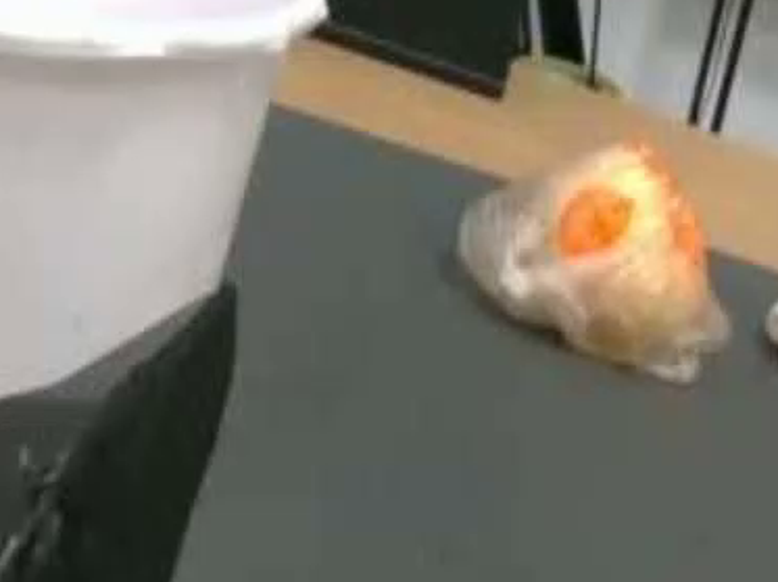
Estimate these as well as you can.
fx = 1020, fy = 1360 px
estimated width of the bag at x=589, y=251	0.078 meters
